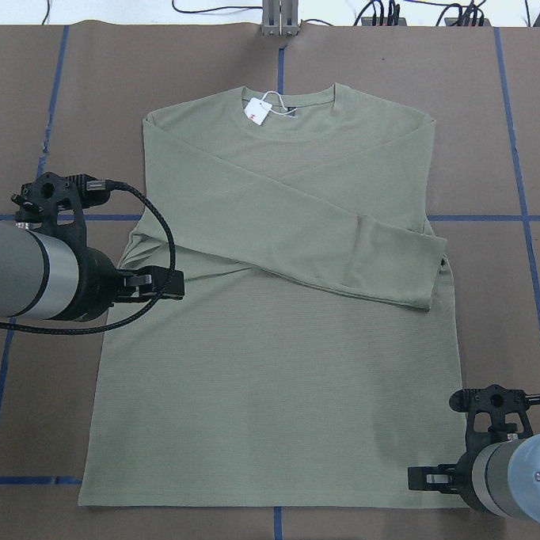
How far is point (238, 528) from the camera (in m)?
0.73
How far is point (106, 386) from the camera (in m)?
0.79
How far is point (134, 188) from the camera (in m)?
0.91
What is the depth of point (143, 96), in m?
0.98
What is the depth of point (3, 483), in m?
0.75
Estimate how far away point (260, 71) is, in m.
1.00
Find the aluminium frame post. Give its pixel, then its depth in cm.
(279, 17), 99.1 cm
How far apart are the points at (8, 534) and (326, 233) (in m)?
0.61
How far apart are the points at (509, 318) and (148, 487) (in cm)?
57.9
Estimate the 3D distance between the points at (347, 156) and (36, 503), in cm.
69.8
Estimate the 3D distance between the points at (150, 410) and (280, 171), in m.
0.43
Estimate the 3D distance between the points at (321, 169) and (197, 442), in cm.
47.7
